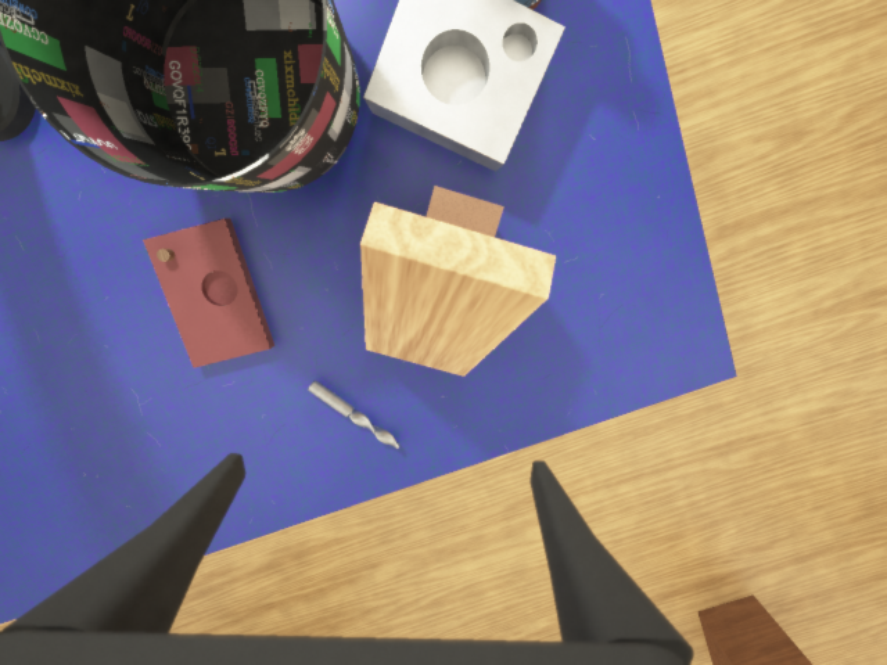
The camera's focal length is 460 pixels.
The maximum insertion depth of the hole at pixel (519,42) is 0.021 meters.
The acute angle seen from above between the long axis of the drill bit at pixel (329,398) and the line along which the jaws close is 37°.
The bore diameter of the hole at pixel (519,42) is 0.027 meters.
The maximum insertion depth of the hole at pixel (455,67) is 0.033 meters.
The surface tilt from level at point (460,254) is 30°.
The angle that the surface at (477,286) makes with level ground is 59°.
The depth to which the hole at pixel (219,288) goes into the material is 0.007 meters.
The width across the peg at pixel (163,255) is 0.011 meters.
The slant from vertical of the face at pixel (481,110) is 90°.
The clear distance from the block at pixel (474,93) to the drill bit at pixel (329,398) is 0.254 meters.
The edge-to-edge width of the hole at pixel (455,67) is 0.054 meters.
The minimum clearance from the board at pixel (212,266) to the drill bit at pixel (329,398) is 0.052 meters.
